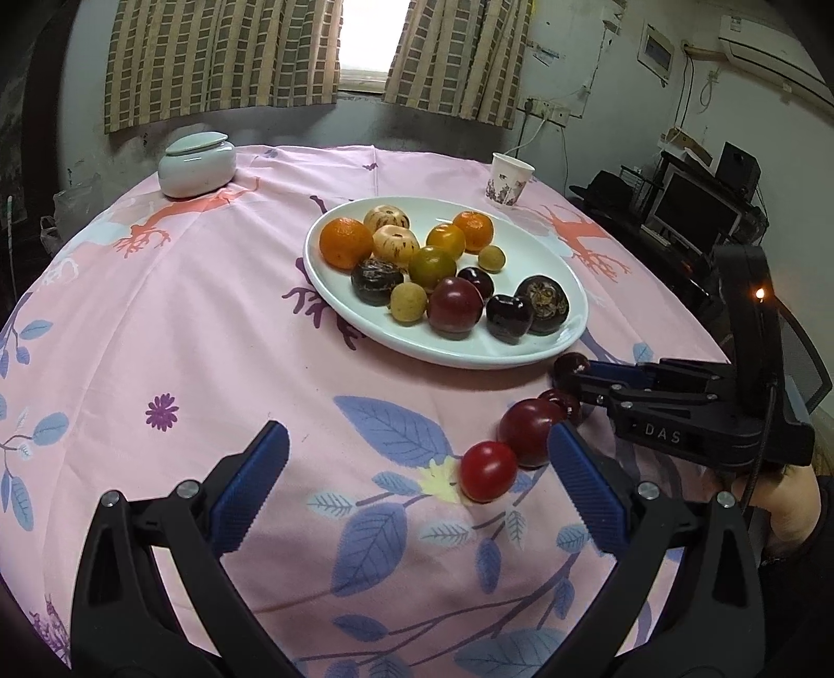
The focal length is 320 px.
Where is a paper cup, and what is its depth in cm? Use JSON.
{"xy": [511, 175], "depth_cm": 44.3}
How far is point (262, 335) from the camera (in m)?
0.21
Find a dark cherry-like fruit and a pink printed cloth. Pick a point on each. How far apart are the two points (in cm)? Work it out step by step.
Dark cherry-like fruit: pixel (508, 314), depth ≈ 22.3 cm
Pink printed cloth: pixel (181, 326), depth ≈ 19.3 cm
Difference in the image plane ≈ 24.2 cm
Depth difference = 22.3 - 19.3 = 3.0 cm
Distance = √(difference in the image plane² + depth difference²) = √(24.2² + 3.0²) = 24.4 cm
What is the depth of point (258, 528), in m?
0.12
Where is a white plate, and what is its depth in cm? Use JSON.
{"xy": [534, 259], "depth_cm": 33.0}
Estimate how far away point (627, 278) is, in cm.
37.7
